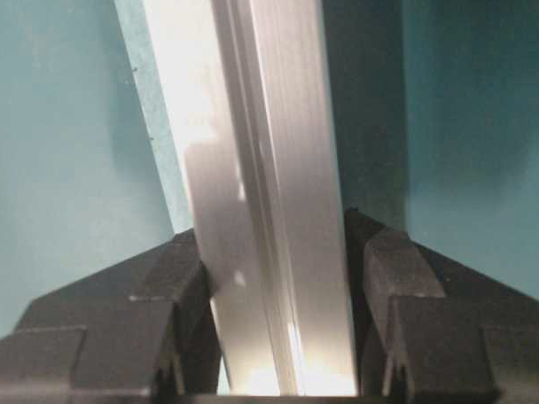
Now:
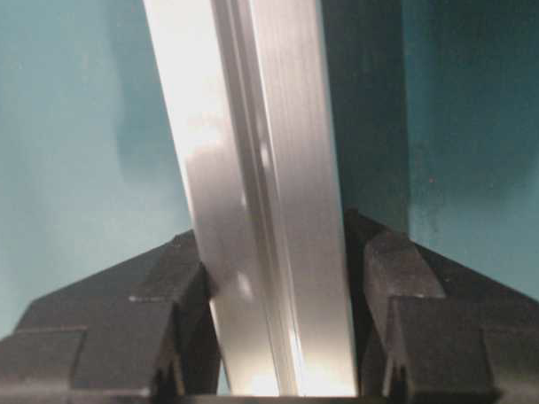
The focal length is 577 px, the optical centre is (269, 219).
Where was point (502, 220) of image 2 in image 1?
[470, 203]
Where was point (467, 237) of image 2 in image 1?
[437, 221]
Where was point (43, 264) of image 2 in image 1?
[19, 250]
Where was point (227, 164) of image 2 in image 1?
moved
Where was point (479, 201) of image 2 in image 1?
[448, 185]
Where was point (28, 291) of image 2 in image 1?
[5, 277]
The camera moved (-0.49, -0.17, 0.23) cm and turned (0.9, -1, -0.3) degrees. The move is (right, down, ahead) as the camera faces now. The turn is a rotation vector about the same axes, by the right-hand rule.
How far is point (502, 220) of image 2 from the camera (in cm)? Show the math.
Match in image 1: (470, 203)
Lens distortion: small
With the camera's turn undone = (470, 203) rotated by (-0.9, 1, 0.3) degrees = (481, 213)
Parallax in x = 481 − 502 = -21 px
Pixels from centre = 481 − 269 = 212 px
Depth = (focal length × move right − pixels from centre × move ahead) ÷ parallax = (577 × (-0.49) − 212 × 0.23) ÷ (-21) = (-282.73 − 48.76) ÷ (-21) = -331.49 ÷ (-21) = 15.8 cm
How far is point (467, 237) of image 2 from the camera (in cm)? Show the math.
Match in image 1: (437, 221)
Lens distortion: small
With the camera's turn undone = (437, 221) rotated by (-0.9, 1, 0.3) degrees = (448, 231)
Parallax in x = 448 − 467 = -19 px
Pixels from centre = 448 − 269 = 179 px
Depth = (focal length × move right − pixels from centre × move ahead) ÷ parallax = (577 × (-0.49) − 179 × 0.23) ÷ (-19) = (-282.73 − 41.17) ÷ (-19) = -323.9 ÷ (-19) = 17.0 cm
